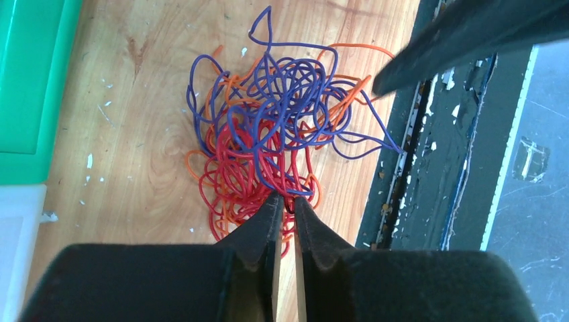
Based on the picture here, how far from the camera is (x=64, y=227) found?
0.18 m

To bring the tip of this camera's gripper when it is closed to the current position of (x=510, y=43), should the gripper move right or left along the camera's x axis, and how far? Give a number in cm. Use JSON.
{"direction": "right", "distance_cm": 5.5}

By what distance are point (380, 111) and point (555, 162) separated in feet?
0.84

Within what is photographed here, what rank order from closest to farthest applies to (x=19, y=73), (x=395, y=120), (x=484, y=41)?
1. (x=484, y=41)
2. (x=19, y=73)
3. (x=395, y=120)

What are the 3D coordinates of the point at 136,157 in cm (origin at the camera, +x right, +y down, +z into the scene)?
(-10.1, -0.4, 19.0)

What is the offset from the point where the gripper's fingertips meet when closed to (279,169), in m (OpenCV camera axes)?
(-0.006, -0.015, 0.029)

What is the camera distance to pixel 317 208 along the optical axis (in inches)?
9.45

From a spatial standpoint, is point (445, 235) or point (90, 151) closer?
point (90, 151)

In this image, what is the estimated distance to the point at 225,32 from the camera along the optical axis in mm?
203

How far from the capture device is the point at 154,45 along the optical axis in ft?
0.62

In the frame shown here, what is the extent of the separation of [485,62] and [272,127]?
0.25m

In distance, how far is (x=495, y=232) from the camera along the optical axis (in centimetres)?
31.6

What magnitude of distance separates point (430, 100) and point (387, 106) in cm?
5.2

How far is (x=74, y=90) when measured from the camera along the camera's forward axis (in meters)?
0.17

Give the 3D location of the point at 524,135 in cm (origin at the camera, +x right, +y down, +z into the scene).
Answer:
(26.2, -3.2, 31.9)

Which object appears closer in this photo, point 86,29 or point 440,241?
point 86,29

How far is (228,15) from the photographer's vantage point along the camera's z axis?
0.20 m

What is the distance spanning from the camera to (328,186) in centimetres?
24.2

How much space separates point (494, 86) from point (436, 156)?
0.10m

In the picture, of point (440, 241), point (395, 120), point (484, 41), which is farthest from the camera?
point (440, 241)

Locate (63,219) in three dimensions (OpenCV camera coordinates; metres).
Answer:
(-0.141, 0.035, 0.179)

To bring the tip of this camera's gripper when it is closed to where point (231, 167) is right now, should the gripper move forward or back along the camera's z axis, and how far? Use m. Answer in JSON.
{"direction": "forward", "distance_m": 0.041}

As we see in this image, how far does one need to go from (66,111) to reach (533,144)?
43.9 cm

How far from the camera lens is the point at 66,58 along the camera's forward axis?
148 millimetres

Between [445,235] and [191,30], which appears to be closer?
[191,30]

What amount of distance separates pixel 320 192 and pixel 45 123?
179 millimetres

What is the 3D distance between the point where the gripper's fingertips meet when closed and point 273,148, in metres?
0.04
